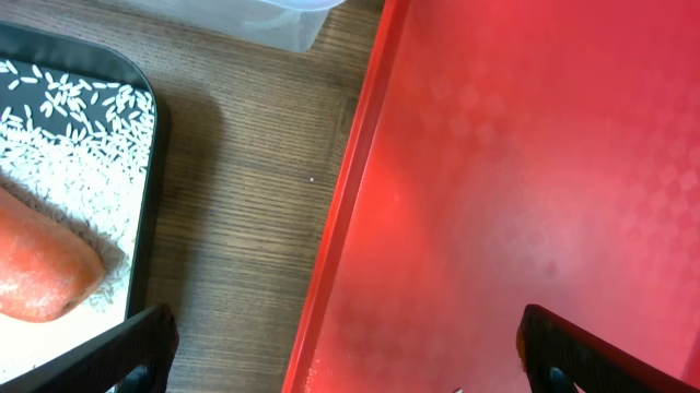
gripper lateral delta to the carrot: 0.124 meters to the left
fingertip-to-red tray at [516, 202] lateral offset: 0.103 meters to the right
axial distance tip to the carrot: 0.048 meters
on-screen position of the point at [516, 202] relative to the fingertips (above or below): above
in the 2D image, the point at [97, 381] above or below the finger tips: below
